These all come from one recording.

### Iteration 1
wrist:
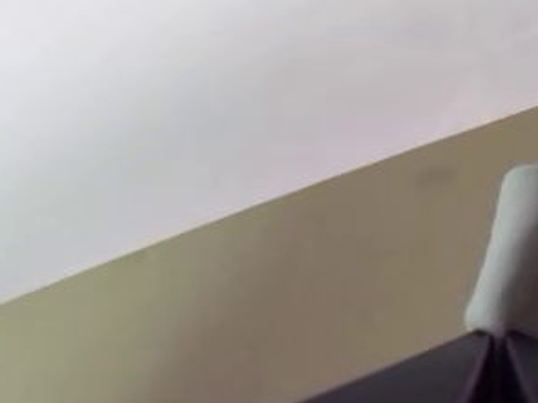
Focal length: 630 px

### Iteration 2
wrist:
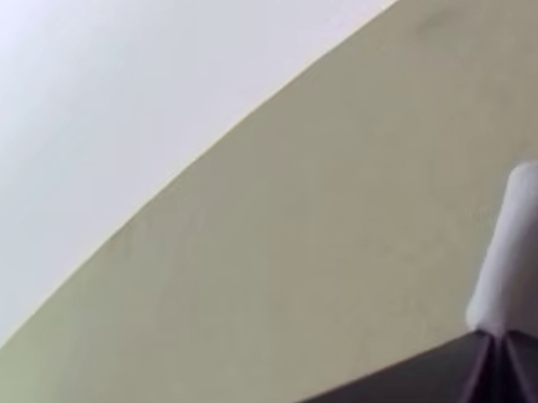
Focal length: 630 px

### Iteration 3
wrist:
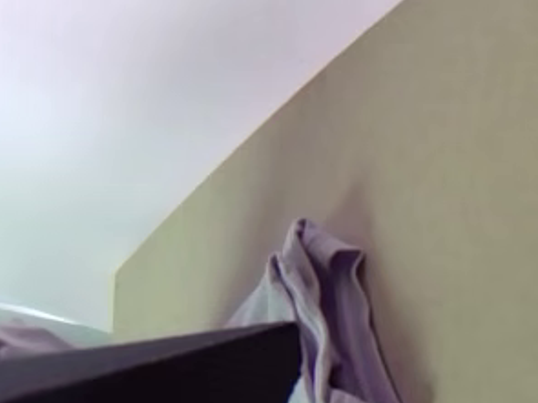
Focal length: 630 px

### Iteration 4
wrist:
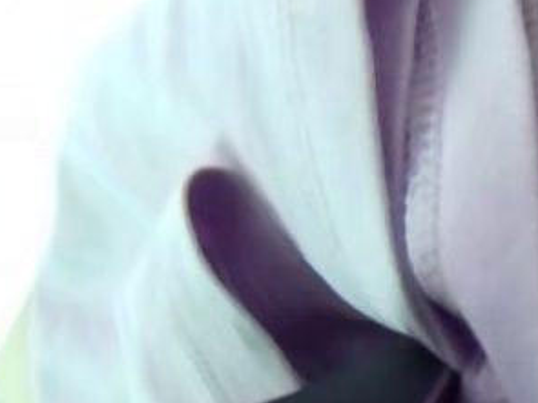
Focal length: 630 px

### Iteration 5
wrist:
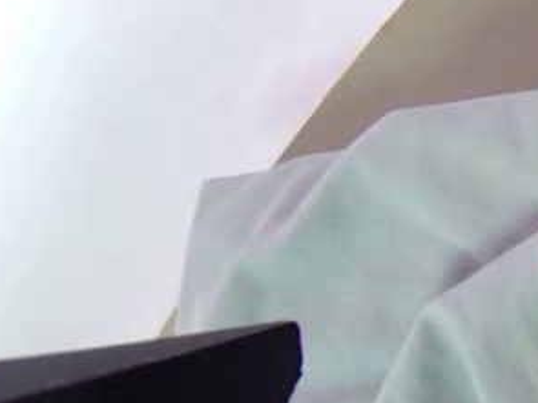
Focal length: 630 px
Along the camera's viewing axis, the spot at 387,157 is 0.207 m out.
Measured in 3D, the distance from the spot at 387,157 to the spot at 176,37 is 0.177 m.
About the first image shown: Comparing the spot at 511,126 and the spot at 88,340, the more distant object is the spot at 88,340.
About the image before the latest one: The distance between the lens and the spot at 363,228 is 0.088 m.
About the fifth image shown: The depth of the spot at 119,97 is 0.353 m.
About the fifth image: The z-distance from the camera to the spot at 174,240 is 0.435 m.
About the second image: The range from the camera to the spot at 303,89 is 0.392 m.
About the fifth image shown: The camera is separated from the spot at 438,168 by 0.191 m.
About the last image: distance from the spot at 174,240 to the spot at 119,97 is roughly 0.119 m
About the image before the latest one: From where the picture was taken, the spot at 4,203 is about 0.419 m away.
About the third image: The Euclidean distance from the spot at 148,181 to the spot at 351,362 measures 0.442 m.
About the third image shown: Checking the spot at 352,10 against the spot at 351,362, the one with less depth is the spot at 351,362.
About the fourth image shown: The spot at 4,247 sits 0.479 m from the camera.
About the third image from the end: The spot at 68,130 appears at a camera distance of 0.667 m.
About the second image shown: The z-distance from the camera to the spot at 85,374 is 0.475 m.
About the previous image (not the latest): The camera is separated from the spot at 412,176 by 0.083 m.
